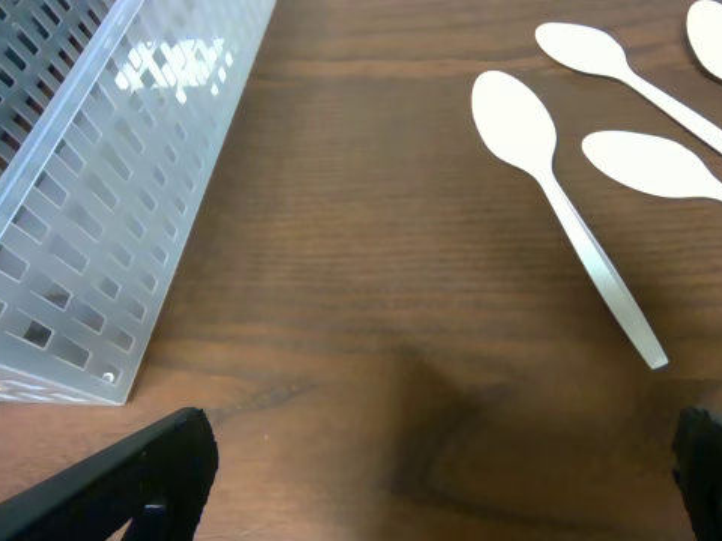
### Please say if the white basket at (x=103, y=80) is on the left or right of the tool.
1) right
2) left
2) left

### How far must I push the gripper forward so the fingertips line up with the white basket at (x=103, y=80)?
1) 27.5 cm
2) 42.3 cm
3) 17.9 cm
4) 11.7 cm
4) 11.7 cm

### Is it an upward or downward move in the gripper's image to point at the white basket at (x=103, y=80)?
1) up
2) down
1) up

